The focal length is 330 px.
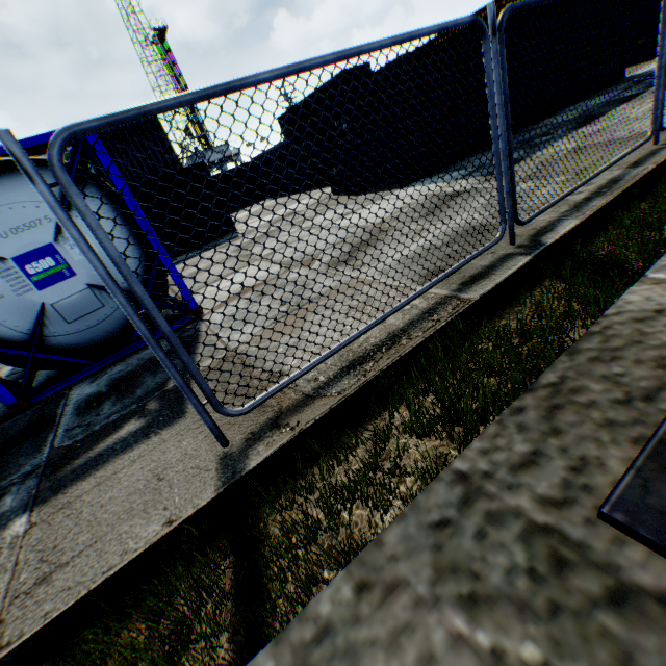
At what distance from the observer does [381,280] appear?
4355 mm

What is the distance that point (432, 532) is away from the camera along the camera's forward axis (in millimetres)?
1084

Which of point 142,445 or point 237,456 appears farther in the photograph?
point 142,445

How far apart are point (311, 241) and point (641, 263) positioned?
5931 millimetres

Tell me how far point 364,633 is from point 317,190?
18949mm

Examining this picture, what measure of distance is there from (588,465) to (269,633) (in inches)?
60.1

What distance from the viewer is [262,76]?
6.86 feet

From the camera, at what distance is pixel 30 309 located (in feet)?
15.1

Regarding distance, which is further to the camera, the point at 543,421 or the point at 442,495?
the point at 543,421

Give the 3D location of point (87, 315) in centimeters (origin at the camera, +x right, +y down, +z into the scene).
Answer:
(-368, -26, 500)

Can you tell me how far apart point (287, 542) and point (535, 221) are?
15.0 ft

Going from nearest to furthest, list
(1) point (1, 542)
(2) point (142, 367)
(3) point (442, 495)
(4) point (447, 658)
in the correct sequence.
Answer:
1. (4) point (447, 658)
2. (3) point (442, 495)
3. (1) point (1, 542)
4. (2) point (142, 367)

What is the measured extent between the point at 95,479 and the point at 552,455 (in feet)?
10.9

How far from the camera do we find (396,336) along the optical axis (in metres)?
3.09

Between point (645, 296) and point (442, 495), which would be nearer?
point (442, 495)

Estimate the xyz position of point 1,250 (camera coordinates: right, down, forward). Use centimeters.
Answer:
(-430, -107, 432)

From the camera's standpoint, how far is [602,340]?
153 centimetres

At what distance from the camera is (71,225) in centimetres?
177

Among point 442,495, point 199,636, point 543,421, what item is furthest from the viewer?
point 199,636

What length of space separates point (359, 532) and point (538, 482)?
0.97 metres

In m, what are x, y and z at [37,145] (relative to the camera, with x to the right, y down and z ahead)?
(-3.79, -2.41, 4.28)

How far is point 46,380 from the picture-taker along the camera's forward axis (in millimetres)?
5613

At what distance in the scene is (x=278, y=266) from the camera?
22.3 feet
